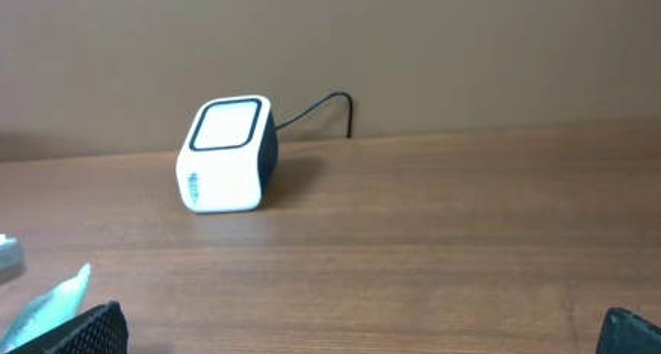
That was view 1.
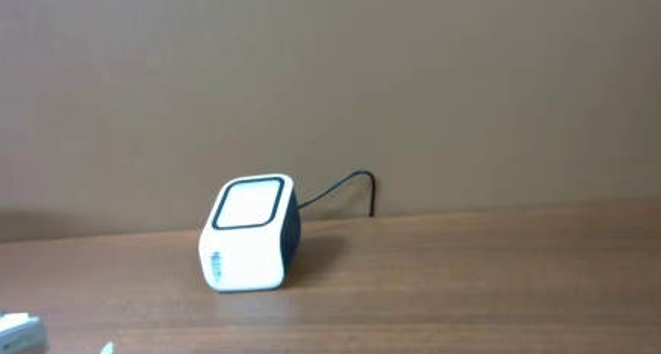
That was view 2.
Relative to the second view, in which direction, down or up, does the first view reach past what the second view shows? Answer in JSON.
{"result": "down"}
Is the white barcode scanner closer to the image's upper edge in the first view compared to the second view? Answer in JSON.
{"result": "yes"}
